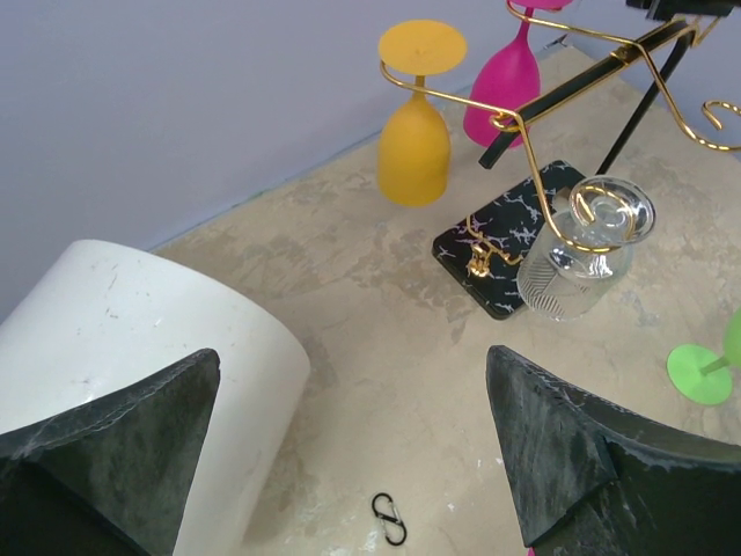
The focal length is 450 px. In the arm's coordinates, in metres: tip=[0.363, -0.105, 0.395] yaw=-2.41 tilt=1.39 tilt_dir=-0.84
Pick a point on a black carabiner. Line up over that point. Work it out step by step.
Black carabiner: at (382, 516)
Spot straight below the gripper: (369, 496)
Error right in the image ≈ 0.013 m
Error up in the image ≈ -0.018 m
Image right, in the arm's axes = (cos(yaw), sin(yaw)) = (cos(-2.41), sin(-2.41)) = (-0.744, -0.668)
Image up, in the arm's axes = (-sin(yaw), cos(yaw)) = (0.668, -0.744)
Move = error right × image right + error up × image up = 0.013 × (-0.744, -0.668) + (-0.018) × (0.668, -0.744) = (-0.022, 0.005) m
Goal = tip + move = (0.363, -0.105) + (-0.022, 0.005) = (0.341, -0.100) m
Length of the move = √((-0.022)² + 0.005²) = 0.023 m
Lined up before moving (within 0.02 m)? 0.023 ≥ 0.02, so no
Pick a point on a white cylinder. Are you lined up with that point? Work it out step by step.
White cylinder: at (114, 313)
Spot straight below the gripper: (369, 496)
Error right in the image ≈ -0.163 m
Error up in the image ≈ 0.082 m
Image right, in the arm's axes = (cos(yaw), sin(yaw)) = (cos(-2.41), sin(-2.41)) = (-0.744, -0.668)
Image up, in the arm's axes = (-sin(yaw), cos(yaw)) = (0.668, -0.744)
Move = error right × image right + error up × image up = -0.163 × (-0.744, -0.668) + 0.082 × (0.668, -0.744) = (0.176, 0.048) m
Goal = tip + move = (0.363, -0.105) + (0.176, 0.048) = (0.539, -0.057) m
Length of the move = √(0.176² + 0.048²) = 0.182 m
Lined up (within 0.02 m)? 0.182 ≥ 0.02, so no
